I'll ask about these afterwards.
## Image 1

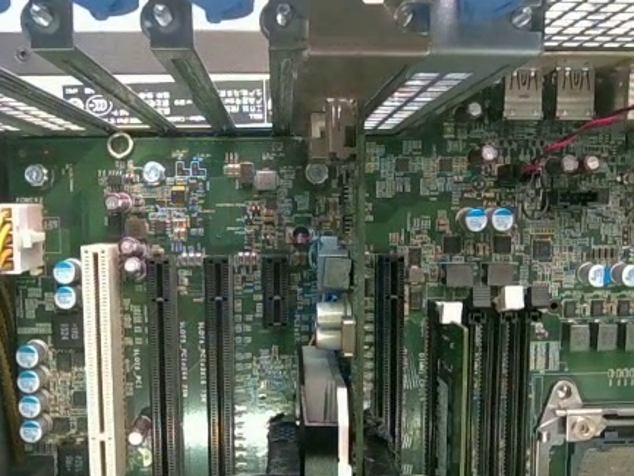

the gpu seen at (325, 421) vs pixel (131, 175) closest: the gpu seen at (325, 421)
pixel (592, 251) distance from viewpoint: 0.217 m
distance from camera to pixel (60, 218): 0.203 m
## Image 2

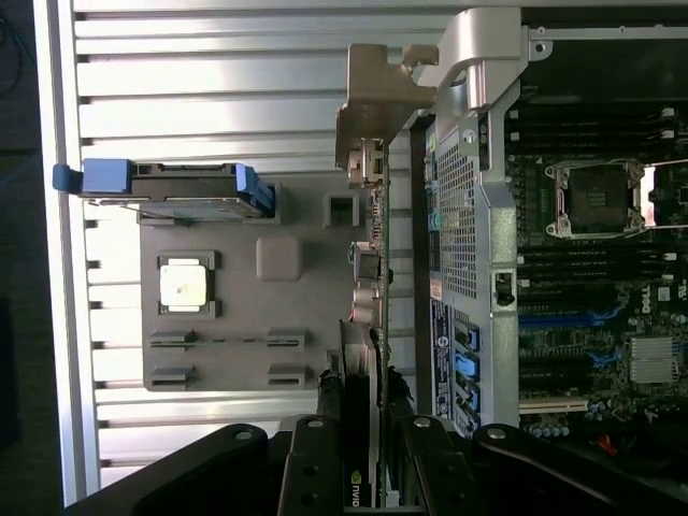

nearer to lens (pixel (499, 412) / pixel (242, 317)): pixel (499, 412)
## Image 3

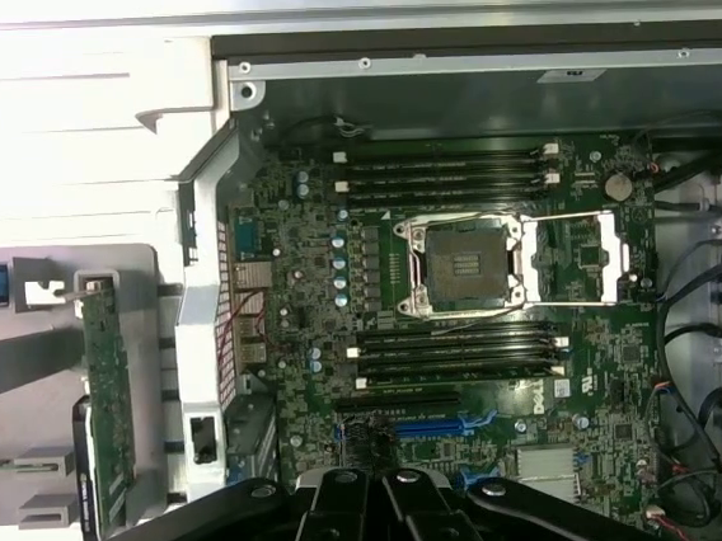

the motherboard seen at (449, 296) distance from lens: 0.362 m
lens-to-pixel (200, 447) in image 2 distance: 0.092 m
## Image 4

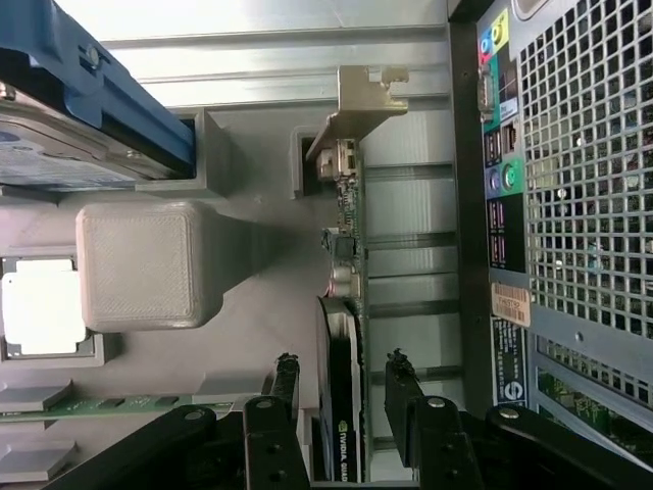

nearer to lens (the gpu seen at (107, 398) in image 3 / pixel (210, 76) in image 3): pixel (210, 76) in image 3
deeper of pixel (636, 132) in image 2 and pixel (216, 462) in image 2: pixel (636, 132) in image 2
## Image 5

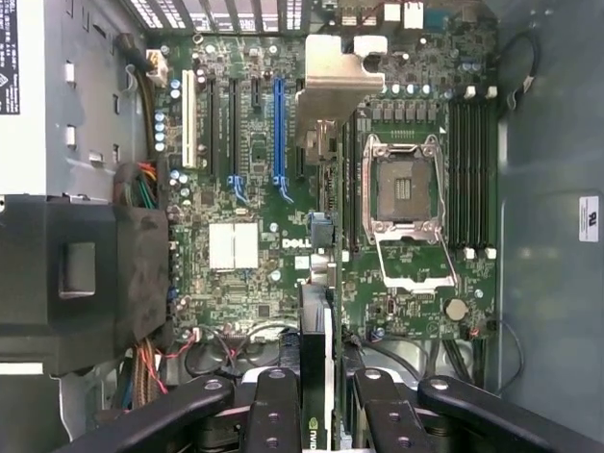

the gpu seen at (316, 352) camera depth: 0.127 m
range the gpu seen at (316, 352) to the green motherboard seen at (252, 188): 0.243 m
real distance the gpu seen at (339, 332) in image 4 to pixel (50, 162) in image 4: 0.122 m
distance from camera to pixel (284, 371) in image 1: 0.211 m
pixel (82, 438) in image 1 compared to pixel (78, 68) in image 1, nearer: pixel (78, 68) in image 1
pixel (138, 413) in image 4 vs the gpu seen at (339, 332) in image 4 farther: pixel (138, 413) in image 4
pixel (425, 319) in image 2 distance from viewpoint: 0.411 m
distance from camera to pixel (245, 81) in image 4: 0.228 m
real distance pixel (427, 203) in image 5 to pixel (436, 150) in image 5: 0.050 m
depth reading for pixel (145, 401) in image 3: 0.367 m
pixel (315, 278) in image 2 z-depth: 0.420 m
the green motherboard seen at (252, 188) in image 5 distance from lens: 0.352 m
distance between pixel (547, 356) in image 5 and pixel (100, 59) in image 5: 0.396 m
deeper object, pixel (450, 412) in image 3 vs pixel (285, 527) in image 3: pixel (450, 412) in image 3
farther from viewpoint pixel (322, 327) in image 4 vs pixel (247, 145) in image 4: pixel (247, 145) in image 4
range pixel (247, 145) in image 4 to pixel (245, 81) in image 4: 0.037 m
